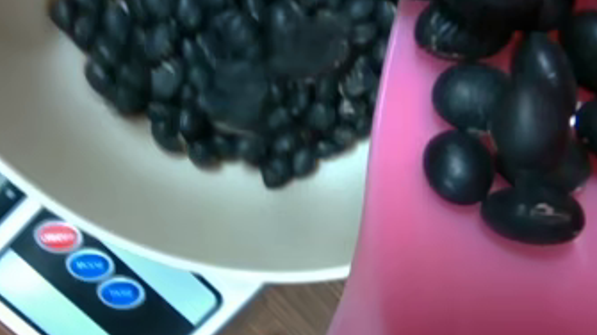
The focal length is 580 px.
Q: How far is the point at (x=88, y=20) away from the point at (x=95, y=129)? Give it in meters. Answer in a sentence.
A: In the real scene, the point at (x=88, y=20) and the point at (x=95, y=129) are separated by 0.033 m, point to point.
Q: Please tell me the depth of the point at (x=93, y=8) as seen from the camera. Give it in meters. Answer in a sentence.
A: From where the picture was taken, the point at (x=93, y=8) is about 0.173 m away.
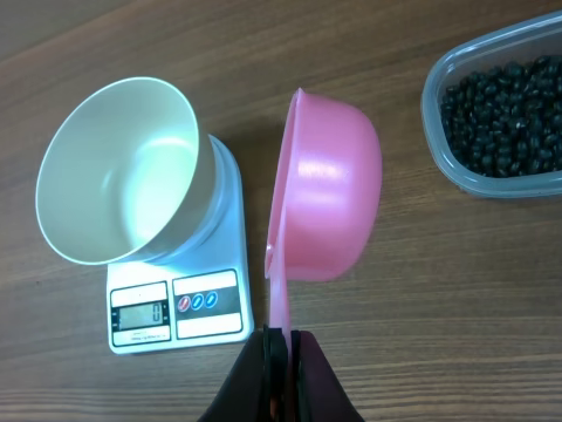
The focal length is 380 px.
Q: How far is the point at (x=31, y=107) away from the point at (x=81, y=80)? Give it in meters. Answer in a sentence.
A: In the real scene, the point at (x=31, y=107) and the point at (x=81, y=80) are separated by 0.095 m, point to point.
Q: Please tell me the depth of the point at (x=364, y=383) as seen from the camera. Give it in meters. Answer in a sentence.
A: From where the picture was taken, the point at (x=364, y=383) is about 0.297 m away.
